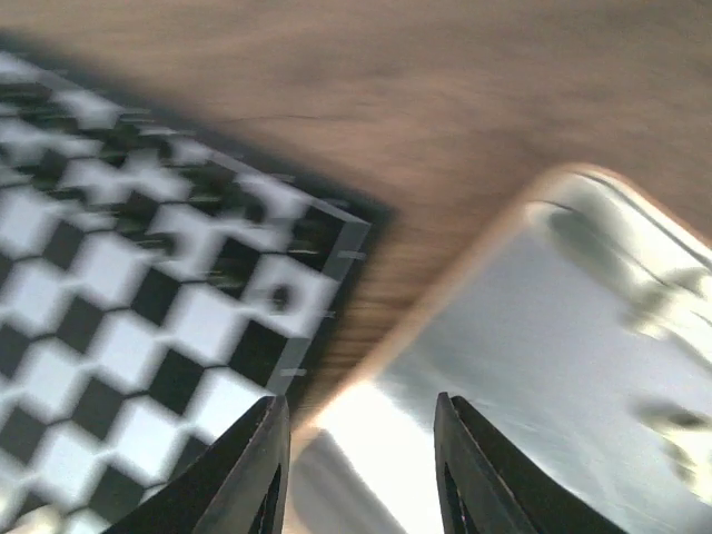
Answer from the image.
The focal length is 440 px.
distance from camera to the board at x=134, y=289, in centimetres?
The board at x=134, y=289 sits about 22.8cm away.
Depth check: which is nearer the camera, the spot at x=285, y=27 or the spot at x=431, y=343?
I'd say the spot at x=431, y=343.
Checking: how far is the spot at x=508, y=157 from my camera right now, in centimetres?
I'd say 22.4cm.
